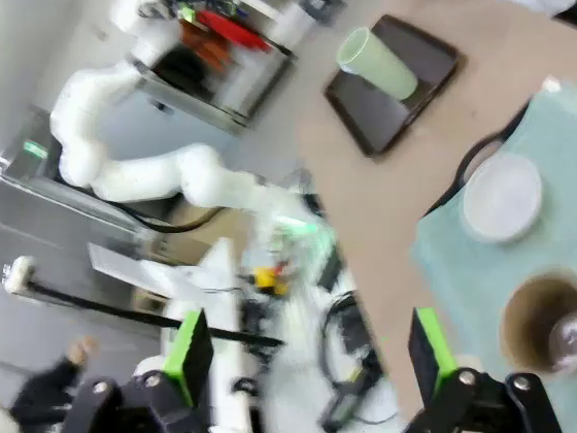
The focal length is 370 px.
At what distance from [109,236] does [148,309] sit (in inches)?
37.52

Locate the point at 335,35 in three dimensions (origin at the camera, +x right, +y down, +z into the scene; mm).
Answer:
(439, -1733, 3285)

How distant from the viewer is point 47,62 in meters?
3.289

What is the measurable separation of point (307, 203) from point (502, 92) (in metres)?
0.676

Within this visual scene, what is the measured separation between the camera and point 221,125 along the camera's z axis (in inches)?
174.47

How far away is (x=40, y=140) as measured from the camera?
3.421m

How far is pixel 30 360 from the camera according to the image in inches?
82.31

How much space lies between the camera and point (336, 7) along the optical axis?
11.634 feet

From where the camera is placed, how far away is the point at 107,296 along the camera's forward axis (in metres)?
2.996

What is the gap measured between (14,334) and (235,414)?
2.188 m

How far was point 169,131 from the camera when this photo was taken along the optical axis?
432.4 centimetres

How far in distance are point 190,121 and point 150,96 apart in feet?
1.863

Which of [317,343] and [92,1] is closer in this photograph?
[317,343]

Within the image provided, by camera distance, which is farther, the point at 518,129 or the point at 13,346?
the point at 13,346

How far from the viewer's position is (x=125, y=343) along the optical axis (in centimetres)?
275.0

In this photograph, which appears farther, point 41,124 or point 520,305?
point 41,124

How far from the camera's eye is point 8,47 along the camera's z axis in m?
2.166

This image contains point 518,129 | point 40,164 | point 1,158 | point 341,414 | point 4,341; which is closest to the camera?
point 518,129

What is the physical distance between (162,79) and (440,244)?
4.327 meters

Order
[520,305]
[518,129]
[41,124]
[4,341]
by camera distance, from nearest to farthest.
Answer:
[520,305] < [518,129] < [4,341] < [41,124]

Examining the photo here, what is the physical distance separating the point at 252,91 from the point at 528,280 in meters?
4.544

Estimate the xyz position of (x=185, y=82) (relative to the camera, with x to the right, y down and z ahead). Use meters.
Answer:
(-1.247, -1.612, 4.230)

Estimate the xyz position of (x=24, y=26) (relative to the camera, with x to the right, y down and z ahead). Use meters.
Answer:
(-2.174, -1.551, 2.232)
